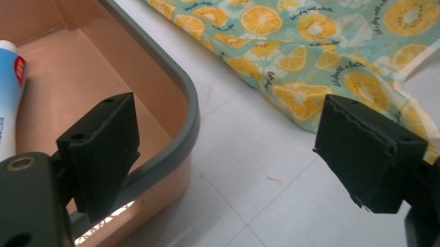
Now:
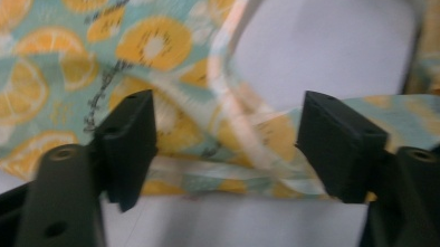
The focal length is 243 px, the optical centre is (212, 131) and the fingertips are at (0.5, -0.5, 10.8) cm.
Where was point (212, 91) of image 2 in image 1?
[401, 94]
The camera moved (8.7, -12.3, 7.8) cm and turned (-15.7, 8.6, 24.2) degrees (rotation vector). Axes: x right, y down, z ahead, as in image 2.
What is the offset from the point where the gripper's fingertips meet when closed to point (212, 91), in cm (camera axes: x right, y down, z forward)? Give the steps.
In image 1: (401, 94)
Lens distortion: small
Without the rotation = (401, 94) rotated by (15.7, -8.6, -24.2) degrees = (322, -42)
Disparity in y = -42 - 91 = -133 px
Pixels from centre = -42 - 131 = -173 px
Depth = (focal length * move down - pixels from centre * move ahead) / disparity = (243 * (-12.3) - (-173) * 7.8) / (-133) = (-2988.9 - (-1349.4)) / (-133) = -1639.5 / (-133) = 12.3 cm
Right of the camera = (x - centre x) * depth / focal length = (212 - 212) * 12.3 / 243 = 0.0 cm
Down from the camera = (y - centre y) * depth / focal length = (91 - 131) * 12.3 / 243 = -2.0 cm
From the fingertips = (right, down, depth) - fingertips = (0.0, -2.0, 12.3) - (0.5, -0.5, 10.8) = (-0.5, -1.5, 1.5) cm
Would closing now pinch that exact spot? no
